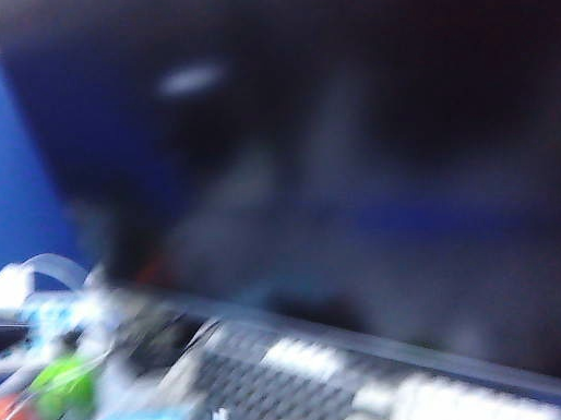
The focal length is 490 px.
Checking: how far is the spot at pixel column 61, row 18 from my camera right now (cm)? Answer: Around 38.9 cm
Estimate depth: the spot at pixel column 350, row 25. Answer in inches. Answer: Around 11.5 in
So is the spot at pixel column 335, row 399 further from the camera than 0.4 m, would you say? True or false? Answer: True
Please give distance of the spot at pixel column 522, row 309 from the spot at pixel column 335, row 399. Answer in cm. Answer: Around 27.6 cm
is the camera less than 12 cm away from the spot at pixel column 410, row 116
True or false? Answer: False
